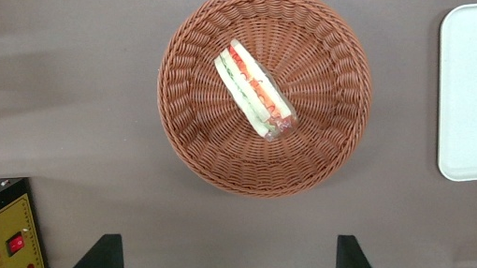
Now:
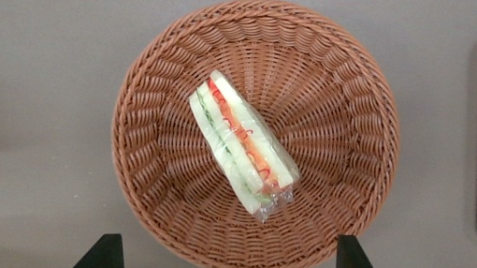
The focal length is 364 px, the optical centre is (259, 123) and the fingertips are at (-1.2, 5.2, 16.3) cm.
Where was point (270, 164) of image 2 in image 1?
[275, 102]
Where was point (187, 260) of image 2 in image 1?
[212, 184]
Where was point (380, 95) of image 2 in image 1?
[356, 56]
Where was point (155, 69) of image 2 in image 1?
[190, 38]
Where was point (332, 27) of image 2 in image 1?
[320, 6]
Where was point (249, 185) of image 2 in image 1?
[260, 116]
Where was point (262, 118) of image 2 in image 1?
[269, 73]
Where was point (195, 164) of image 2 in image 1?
[218, 112]
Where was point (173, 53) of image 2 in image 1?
[203, 26]
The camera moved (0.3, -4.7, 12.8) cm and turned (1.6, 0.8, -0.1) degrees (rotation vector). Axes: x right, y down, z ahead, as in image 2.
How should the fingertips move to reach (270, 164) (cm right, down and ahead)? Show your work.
Same point in image 1: (275, 102)
Lens distortion: small
Corrected for the turn = (275, 102) rotated by (-1.6, -0.8, 0.1) degrees = (270, 112)
Shift in y = 112 - 164 = -52 px
Pixels from centre = 112 - 123 = -11 px
Depth = (focal length × move down - pixels from centre × move ahead) / shift = (364 × (-4.7) - (-11) × 12.8) / (-52) = (-1710.8 - (-140.8)) / (-52) = -1570 / (-52) = 30.2 cm
Right of the camera = (x - centre x) × depth / focal length = (270 - 259) × 30.2 / 364 = 0.9 cm
Down from the camera = (y - centre y) × depth / focal length = (164 - 123) × 30.2 / 364 = 3.4 cm
Offset = (right, down, depth) - fingertips = (0.9, 3.4, 30.2) - (-1.2, 5.2, 16.3) = (2.1, -1.8, 13.9) cm
Between the fingers? no
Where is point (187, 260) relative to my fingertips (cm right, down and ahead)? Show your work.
Same point in image 1: (212, 184)
Lens distortion: small
Corrected for the turn = (212, 184) rotated by (-1.6, -0.8, 0.1) degrees = (206, 195)
Shift in y = 195 - 260 = -65 px
Pixels from centre = 195 - 123 = 72 px
Depth = (focal length × move down - pixels from centre × move ahead) / shift = (364 × (-4.7) - 72 × 12.8) / (-65) = (-1710.8 - 921.6) / (-65) = -2632.4 / (-65) = 40.5 cm
Right of the camera = (x - centre x) × depth / focal length = (187 - 259) × 40.5 / 364 = -8.0 cm
Down from the camera = (y - centre y) × depth / focal length = (260 - 123) × 40.5 / 364 = 15.2 cm
Offset = (right, down, depth) - fingertips = (-8.0, 15.2, 40.5) - (-1.2, 5.2, 16.3) = (-6.8, 10.0, 24.2) cm
Between the fingers? no
